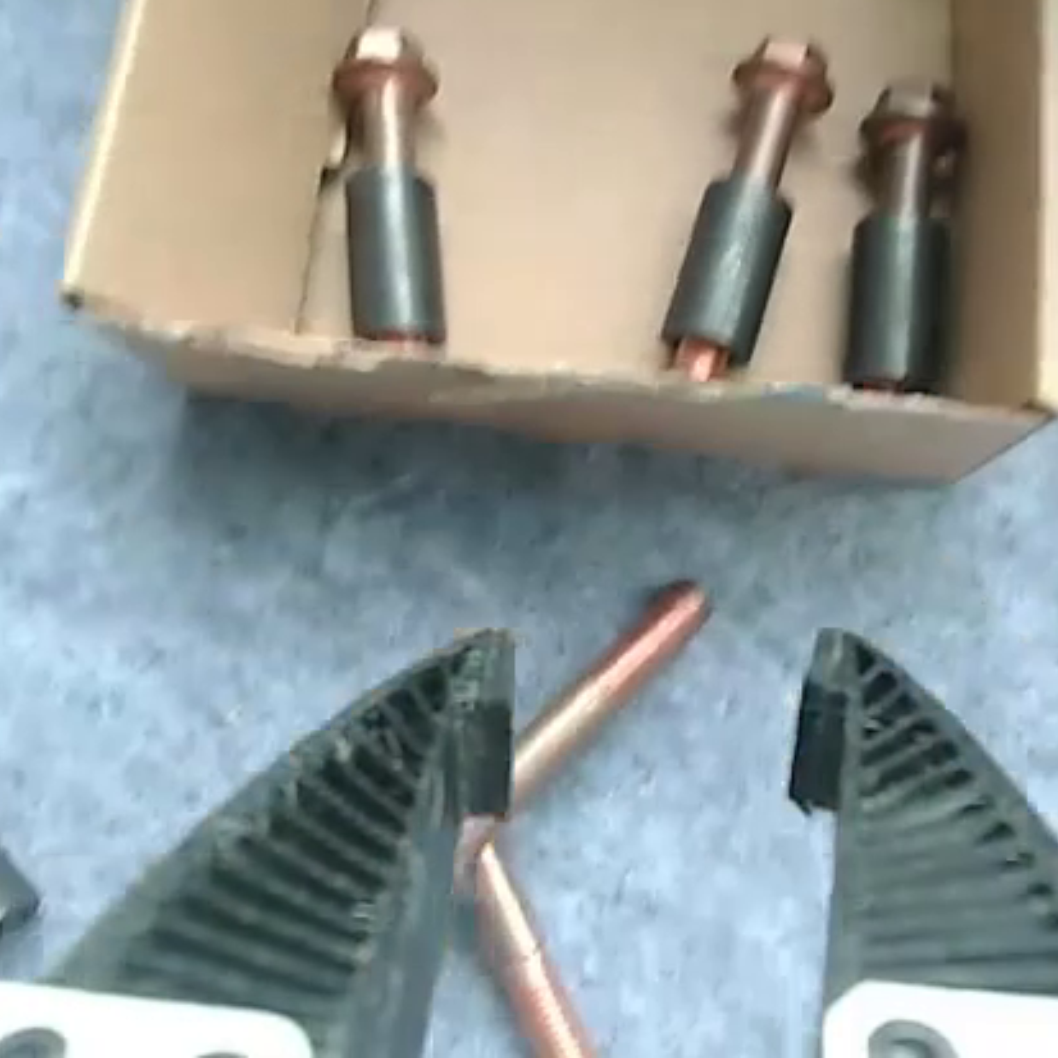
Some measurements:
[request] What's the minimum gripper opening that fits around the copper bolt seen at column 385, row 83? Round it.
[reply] about 2 cm
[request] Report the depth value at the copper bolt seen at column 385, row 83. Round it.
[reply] about 23 cm
